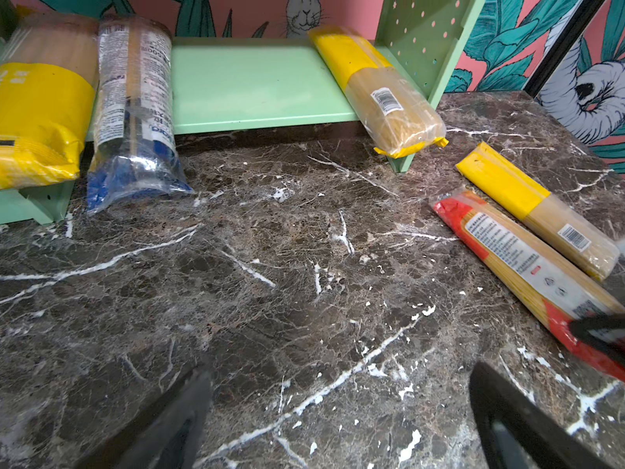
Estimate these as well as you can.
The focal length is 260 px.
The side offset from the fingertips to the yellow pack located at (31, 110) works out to 24.3 cm to the left.
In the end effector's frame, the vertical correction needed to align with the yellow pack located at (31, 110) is 7.1 cm up.
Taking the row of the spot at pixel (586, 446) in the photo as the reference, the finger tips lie above it.
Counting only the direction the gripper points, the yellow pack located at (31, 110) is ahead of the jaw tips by 16.9 cm.
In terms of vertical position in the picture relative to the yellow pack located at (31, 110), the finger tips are further down.
